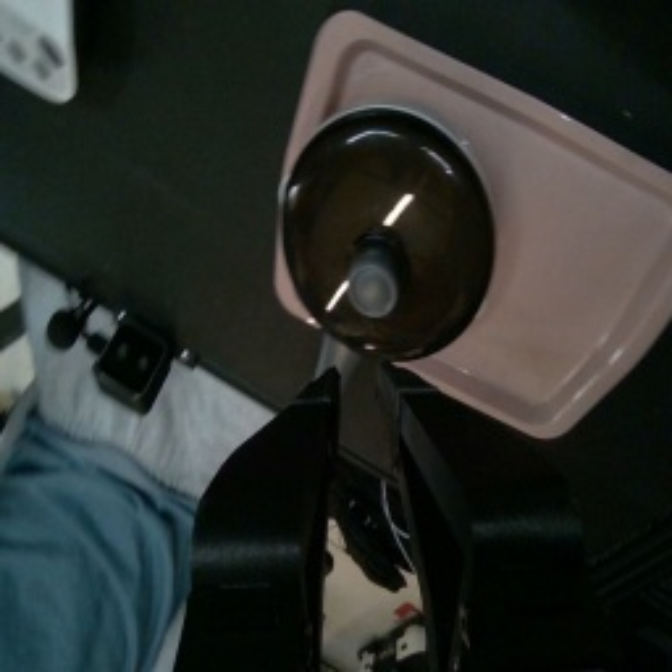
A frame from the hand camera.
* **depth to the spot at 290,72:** 24 centimeters
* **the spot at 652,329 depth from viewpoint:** 24 centimeters
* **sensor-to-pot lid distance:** 21 centimeters
